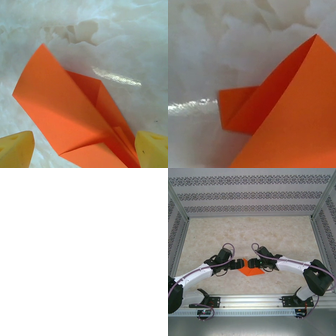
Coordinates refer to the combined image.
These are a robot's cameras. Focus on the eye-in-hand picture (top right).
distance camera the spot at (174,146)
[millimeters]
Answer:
Approximately 150 millimeters.
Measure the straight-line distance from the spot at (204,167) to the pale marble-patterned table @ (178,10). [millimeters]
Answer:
Approximately 84 millimeters.
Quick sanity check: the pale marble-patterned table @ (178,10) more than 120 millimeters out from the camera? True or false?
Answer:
True.
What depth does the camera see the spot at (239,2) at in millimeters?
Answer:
Approximately 168 millimeters.
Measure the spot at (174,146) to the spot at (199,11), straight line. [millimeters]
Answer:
Approximately 73 millimeters.
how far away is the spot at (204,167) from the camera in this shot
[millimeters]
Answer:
Approximately 154 millimeters.
